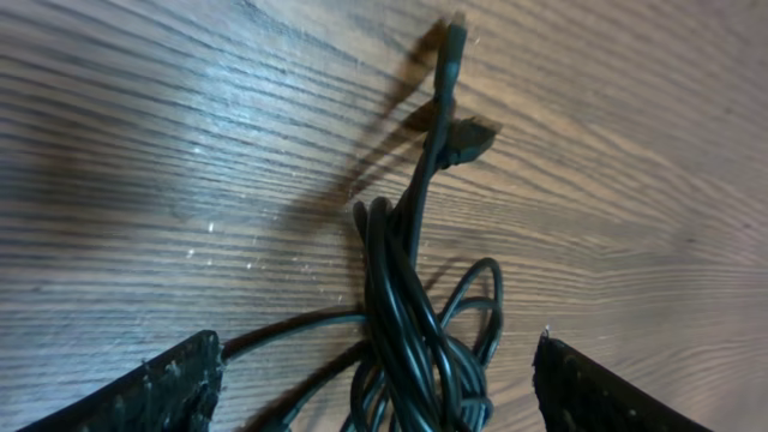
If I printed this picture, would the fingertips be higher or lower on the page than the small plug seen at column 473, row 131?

lower

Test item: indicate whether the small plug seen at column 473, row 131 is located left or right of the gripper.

right

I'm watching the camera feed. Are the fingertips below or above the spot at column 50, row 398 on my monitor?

above

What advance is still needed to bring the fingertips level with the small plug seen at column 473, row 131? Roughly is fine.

4 inches

